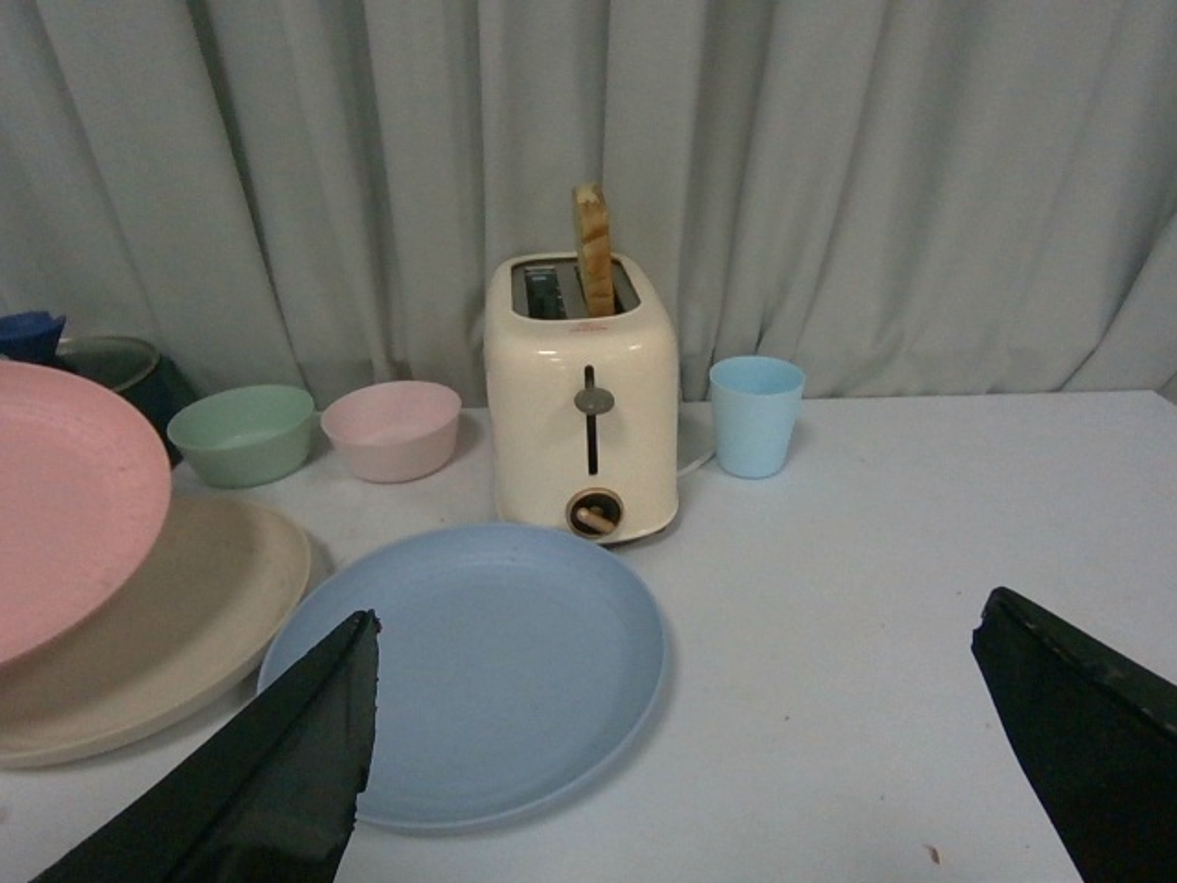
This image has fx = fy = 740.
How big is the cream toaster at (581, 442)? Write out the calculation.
Real size ~ 18.1 cm
Endpoints: (581, 289), (581, 536)
Apparent size = 536 - 289 = 247 px
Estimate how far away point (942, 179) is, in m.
0.599
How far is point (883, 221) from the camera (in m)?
0.617
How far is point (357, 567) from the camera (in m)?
0.484
